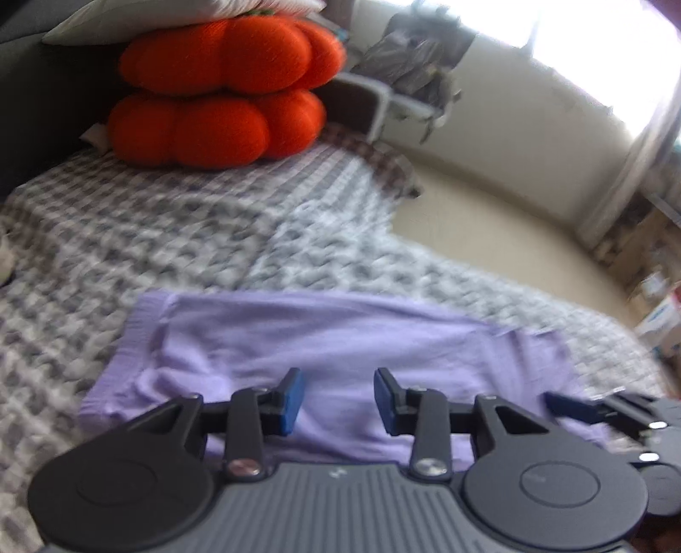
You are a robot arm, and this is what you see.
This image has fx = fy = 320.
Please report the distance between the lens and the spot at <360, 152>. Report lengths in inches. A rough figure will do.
24
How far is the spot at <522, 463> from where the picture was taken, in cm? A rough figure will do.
6
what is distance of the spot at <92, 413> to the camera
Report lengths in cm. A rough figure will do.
12
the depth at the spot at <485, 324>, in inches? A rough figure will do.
10
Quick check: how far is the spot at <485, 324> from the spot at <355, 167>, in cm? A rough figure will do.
41
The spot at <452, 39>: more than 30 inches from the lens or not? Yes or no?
yes
